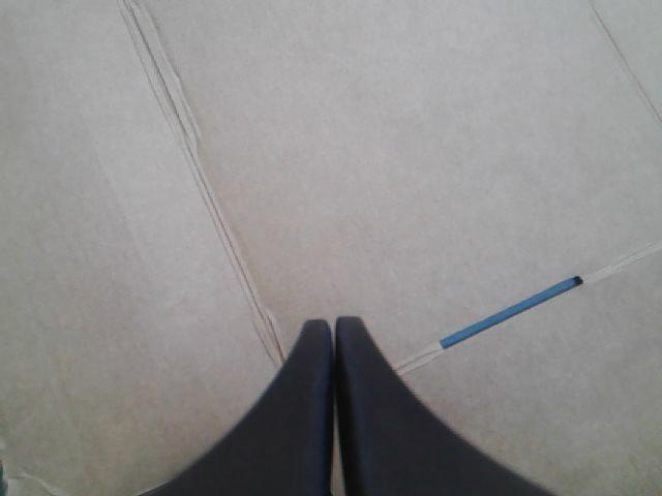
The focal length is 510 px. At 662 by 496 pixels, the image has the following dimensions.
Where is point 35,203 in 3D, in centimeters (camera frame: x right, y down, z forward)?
(-12.4, -0.8, 21.9)

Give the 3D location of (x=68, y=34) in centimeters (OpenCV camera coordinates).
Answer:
(-11.6, -8.4, 23.2)

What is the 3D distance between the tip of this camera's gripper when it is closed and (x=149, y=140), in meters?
0.15

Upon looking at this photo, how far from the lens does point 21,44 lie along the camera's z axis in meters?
0.23

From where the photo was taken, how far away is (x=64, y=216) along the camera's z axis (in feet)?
0.72

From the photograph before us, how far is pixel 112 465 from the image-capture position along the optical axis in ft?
0.67

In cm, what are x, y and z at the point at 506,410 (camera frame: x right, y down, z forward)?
(7.2, 7.6, 20.7)

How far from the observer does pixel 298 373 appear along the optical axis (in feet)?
0.30

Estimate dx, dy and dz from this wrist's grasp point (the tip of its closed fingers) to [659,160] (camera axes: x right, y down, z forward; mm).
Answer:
(144, -59, 106)

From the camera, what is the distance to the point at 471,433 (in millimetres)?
206

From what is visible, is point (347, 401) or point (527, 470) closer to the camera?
point (347, 401)

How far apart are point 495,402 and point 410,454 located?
159mm

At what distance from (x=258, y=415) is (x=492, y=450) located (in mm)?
159

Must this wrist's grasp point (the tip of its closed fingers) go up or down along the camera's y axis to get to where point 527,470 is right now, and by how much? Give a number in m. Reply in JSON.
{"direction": "down", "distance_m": 0.066}

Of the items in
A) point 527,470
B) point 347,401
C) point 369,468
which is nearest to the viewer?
point 369,468

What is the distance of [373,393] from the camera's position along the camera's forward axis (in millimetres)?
83

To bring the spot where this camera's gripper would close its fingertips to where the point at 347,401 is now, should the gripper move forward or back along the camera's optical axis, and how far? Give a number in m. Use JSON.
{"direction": "back", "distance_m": 0.031}

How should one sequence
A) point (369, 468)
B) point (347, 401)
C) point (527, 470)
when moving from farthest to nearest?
1. point (527, 470)
2. point (347, 401)
3. point (369, 468)

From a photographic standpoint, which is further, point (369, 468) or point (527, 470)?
point (527, 470)

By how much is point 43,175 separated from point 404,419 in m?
0.20

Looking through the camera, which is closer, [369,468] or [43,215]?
[369,468]

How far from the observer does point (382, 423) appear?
75 mm

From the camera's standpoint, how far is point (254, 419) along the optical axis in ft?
0.26

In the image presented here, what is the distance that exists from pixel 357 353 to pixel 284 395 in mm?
19

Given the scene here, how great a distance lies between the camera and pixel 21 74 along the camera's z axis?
0.749 feet

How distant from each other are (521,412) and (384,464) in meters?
0.17

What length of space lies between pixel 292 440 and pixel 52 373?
17.7cm
